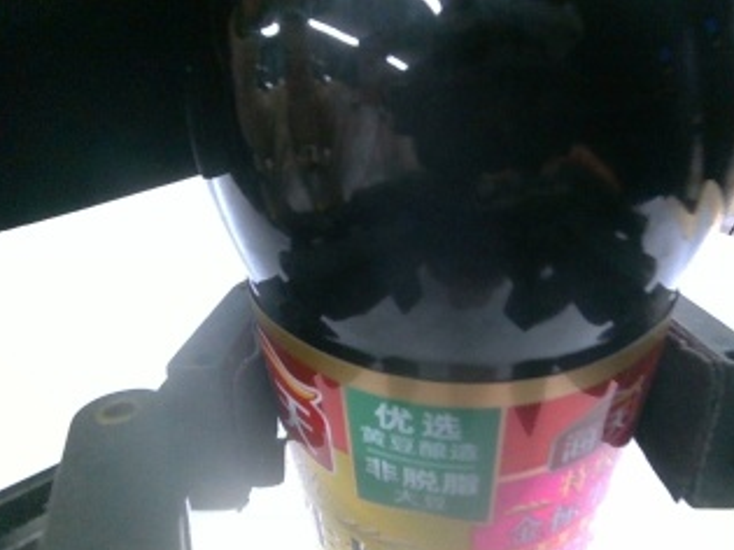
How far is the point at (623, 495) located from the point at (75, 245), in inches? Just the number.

14.6

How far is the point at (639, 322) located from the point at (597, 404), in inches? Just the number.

0.5

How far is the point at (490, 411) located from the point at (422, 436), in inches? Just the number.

0.4

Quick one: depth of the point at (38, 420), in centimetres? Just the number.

23.0

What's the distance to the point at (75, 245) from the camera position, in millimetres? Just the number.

372

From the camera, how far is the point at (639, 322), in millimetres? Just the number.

61

